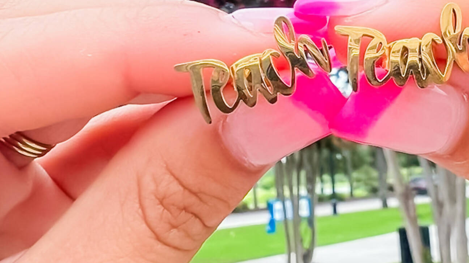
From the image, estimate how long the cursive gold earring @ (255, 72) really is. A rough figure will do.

Estimated 2 cm.

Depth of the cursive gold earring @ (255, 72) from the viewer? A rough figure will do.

About 12 cm.

